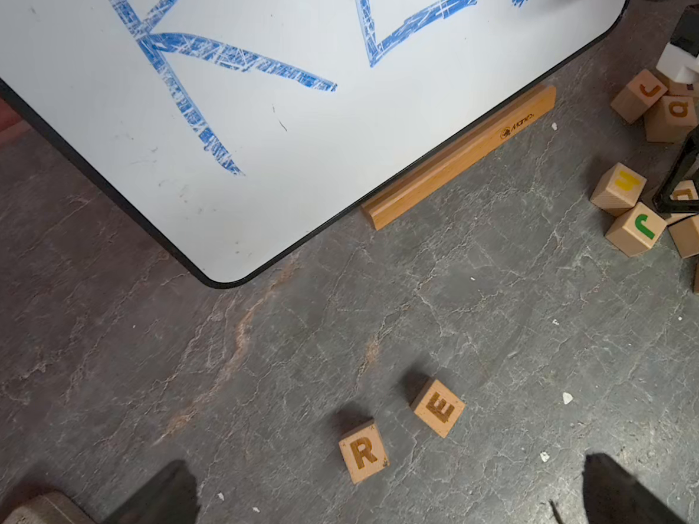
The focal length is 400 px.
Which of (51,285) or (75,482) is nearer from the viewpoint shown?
(75,482)

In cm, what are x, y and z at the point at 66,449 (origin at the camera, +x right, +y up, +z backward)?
(-22.1, -13.8, -34.2)

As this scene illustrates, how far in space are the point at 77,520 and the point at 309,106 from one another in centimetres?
32.4

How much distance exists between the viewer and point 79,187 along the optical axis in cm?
39.3

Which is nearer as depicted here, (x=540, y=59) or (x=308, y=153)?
(x=308, y=153)

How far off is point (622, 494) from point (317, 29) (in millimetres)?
228

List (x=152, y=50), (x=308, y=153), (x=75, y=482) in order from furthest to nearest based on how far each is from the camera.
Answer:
(x=75, y=482)
(x=308, y=153)
(x=152, y=50)

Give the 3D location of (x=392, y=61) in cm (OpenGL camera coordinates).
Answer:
(2.9, 12.1, -25.1)

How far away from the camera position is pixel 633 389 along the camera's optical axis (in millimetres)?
317

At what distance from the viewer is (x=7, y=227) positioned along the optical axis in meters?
0.388

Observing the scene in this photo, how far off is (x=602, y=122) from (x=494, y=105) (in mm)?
140

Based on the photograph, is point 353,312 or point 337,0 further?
point 353,312

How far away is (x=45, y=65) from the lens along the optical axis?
0.178 metres

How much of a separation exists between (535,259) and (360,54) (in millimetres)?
227

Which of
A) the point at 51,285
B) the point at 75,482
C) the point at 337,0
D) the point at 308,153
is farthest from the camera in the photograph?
the point at 51,285

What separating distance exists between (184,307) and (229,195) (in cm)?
14.5

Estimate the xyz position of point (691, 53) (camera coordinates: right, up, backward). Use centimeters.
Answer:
(25.8, 14.8, -27.1)

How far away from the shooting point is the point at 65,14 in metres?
0.171

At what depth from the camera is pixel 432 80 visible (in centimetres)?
27.6

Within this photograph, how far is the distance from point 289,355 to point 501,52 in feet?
0.931

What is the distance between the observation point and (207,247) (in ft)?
0.895

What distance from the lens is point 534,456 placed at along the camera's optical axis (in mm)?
313

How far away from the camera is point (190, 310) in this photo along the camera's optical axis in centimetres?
36.0
